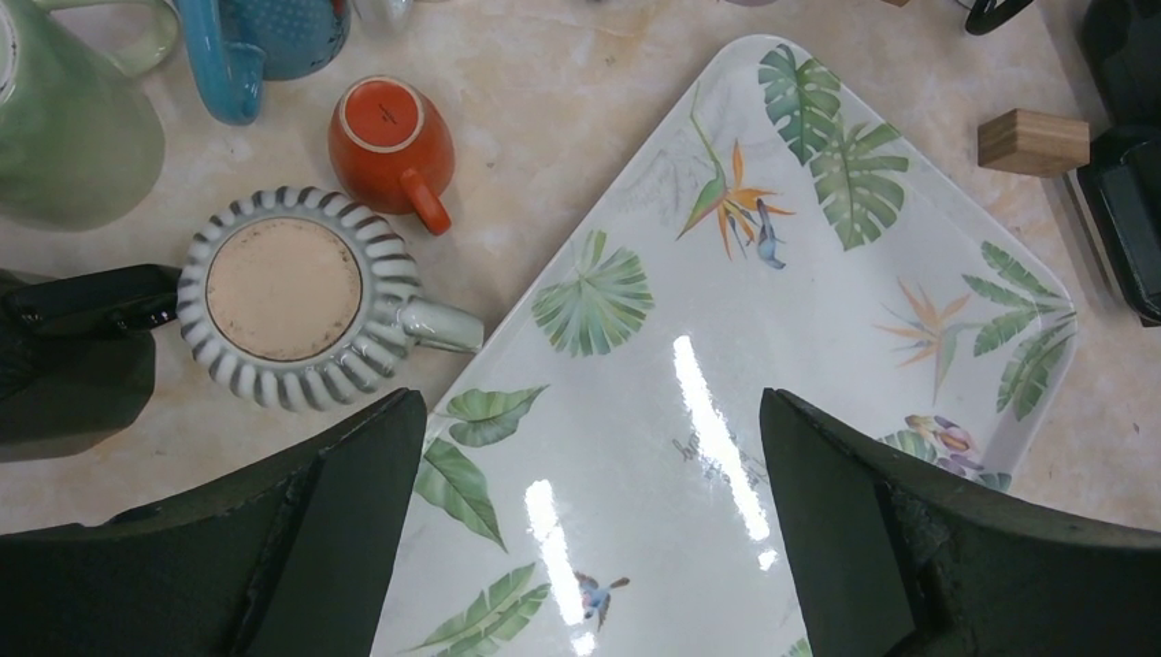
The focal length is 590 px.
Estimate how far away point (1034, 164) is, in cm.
40.1
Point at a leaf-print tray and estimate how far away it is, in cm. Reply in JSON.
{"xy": [783, 260], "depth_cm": 36.3}
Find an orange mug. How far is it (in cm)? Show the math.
Position in the image: (389, 137)
Endpoints: (331, 122), (452, 171)
Span in the image = sqrt((452 - 331)**2 + (171 - 122)**2) = 131 px
Real span ~ 6.3 cm
Distance from the camera = focal length * real span / span in the image = 590 * 6.3 / 131 = 28.4 cm
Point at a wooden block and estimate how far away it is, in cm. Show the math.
Position in the image: (1034, 144)
Endpoints: (1029, 175), (1038, 112)
Span in the image = sqrt((1038 - 1029)**2 + (175 - 112)**2) = 64 px
Real span ~ 4.2 cm
Distance from the camera = focal length * real span / span in the image = 590 * 4.2 / 64 = 38.7 cm
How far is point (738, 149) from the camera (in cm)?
36.6
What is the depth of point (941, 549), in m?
0.073
